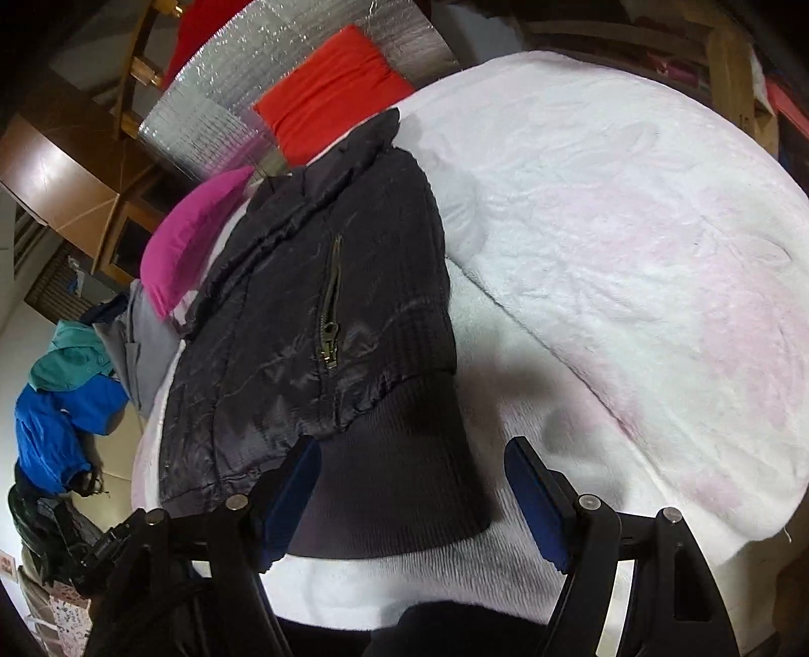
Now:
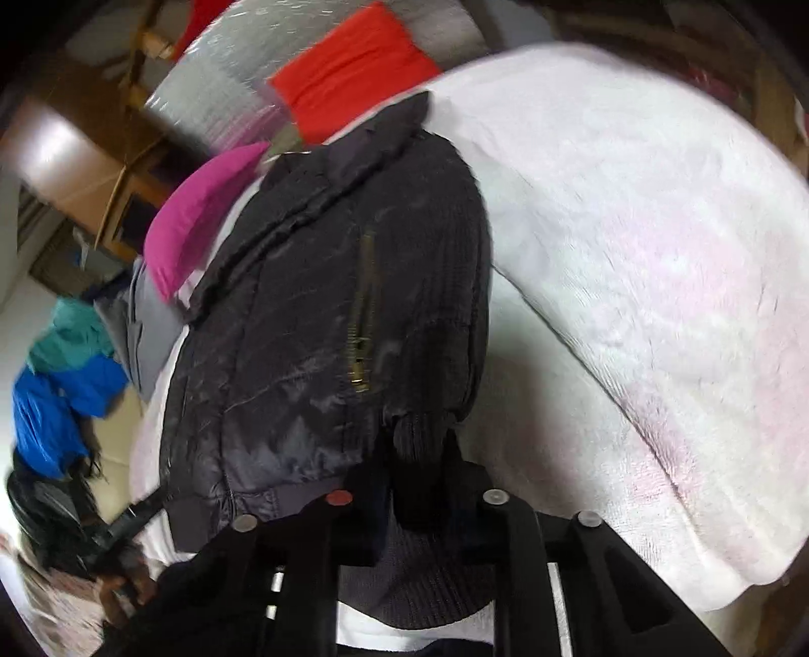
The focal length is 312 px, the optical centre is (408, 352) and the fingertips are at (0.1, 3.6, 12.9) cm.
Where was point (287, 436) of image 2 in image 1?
[271, 414]
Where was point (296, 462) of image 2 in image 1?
[279, 436]
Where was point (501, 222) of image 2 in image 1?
[449, 214]
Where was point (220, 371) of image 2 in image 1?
[213, 372]
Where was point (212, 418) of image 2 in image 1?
[205, 414]
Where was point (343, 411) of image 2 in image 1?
[317, 386]
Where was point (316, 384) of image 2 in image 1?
[292, 366]
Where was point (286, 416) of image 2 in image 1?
[269, 397]
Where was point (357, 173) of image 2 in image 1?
[329, 188]
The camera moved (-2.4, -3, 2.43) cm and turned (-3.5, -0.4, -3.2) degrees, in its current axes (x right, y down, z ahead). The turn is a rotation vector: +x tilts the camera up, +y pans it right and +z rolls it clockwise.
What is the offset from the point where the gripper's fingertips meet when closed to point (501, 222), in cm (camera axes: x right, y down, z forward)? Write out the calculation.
Match in image 1: (449, 214)
Lens distortion: too large to triangulate
Estimated depth: about 19.4 cm
Right of the camera: about 6.4 cm
Down from the camera: about -9.0 cm
From the fingertips = (right, down, depth) - fingertips = (6.4, -9.0, 19.4) - (0.1, 3.6, 12.9) = (6.3, -12.6, 6.5) cm
Would closing now pinch that exact spot? no
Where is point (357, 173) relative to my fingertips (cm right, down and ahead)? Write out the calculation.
Match in image 1: (329, 188)
Lens distortion: too large to triangulate
Estimated depth: about 26.8 cm
Right of the camera: about -5.0 cm
Down from the camera: about -17.7 cm
From the fingertips = (right, down, depth) - fingertips = (-5.0, -17.7, 26.8) - (0.1, 3.6, 12.9) = (-5.1, -21.3, 13.9) cm
Would closing now pinch that exact spot? no
